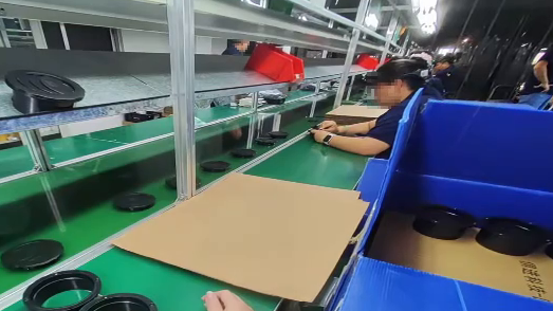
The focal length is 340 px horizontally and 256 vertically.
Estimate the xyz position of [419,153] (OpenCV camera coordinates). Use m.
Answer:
(0.298, 0.004, 0.825)

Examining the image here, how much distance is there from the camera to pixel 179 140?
35.08 inches

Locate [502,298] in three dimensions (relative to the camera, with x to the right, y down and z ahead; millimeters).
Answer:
(246, 209, 382)

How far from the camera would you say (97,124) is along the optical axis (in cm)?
374.2

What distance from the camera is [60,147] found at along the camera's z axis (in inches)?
114.47

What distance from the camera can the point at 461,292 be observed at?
38.4 cm

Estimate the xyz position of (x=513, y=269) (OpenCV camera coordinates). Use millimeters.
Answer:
(449, 295, 691)

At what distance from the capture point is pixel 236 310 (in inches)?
17.25

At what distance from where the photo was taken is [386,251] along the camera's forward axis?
2.318 ft

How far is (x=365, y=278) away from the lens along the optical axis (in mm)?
389

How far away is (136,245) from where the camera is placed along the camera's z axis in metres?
1.135

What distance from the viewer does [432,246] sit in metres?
0.749
